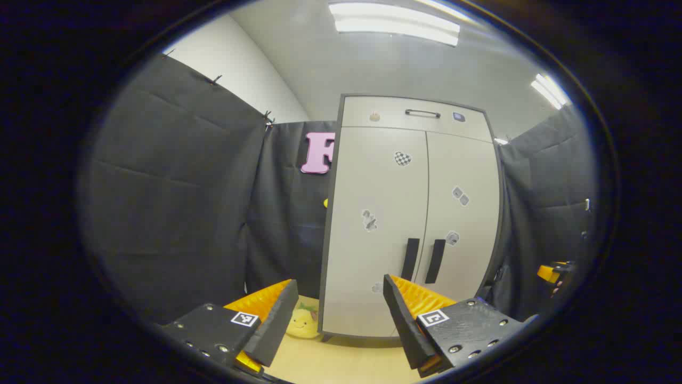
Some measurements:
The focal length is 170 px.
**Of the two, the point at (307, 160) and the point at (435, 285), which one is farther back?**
the point at (307, 160)

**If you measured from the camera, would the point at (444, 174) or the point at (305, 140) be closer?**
the point at (444, 174)

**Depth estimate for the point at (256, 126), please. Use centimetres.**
109.2cm

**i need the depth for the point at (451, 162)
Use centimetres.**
40.5cm

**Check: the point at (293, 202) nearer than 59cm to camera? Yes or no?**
no

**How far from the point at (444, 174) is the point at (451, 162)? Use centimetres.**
5.1cm

